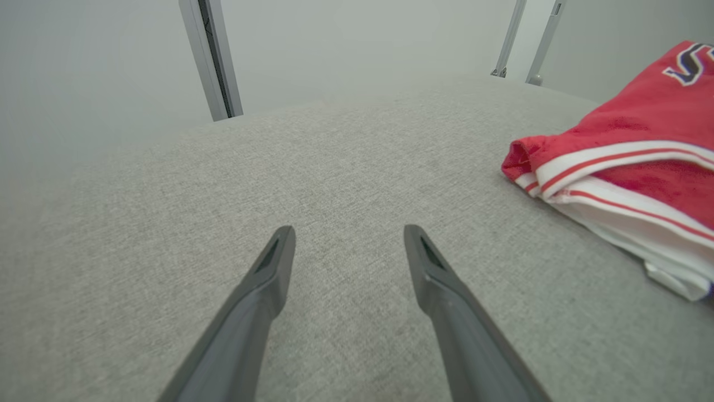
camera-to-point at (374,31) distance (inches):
25
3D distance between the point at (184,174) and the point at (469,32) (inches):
37
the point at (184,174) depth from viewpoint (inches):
7
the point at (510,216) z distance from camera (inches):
6
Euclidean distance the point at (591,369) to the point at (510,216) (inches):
3
